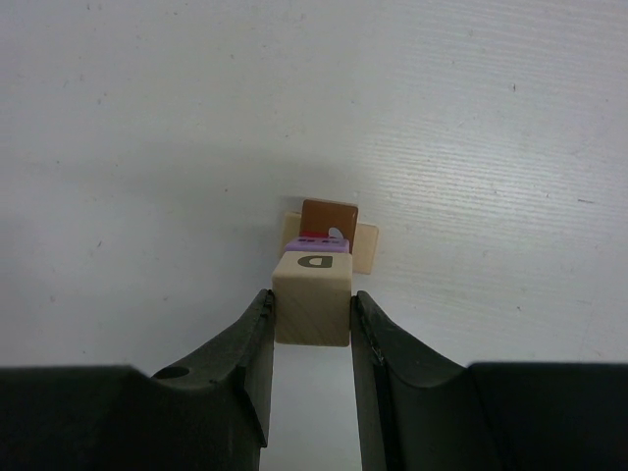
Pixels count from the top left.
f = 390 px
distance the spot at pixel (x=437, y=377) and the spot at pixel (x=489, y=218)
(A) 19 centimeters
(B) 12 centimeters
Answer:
A
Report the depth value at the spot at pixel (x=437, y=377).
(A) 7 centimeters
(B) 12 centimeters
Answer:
A
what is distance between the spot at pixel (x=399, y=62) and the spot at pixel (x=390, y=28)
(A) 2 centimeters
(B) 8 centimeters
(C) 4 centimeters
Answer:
A
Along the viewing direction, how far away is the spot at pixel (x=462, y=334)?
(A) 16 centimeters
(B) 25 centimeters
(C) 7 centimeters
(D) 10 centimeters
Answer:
B
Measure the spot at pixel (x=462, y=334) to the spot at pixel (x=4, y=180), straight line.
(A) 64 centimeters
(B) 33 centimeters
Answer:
B
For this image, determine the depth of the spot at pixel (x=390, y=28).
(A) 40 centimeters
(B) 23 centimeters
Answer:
B
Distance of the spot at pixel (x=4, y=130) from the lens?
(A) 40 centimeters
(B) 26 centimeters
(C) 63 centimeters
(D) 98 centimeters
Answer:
B
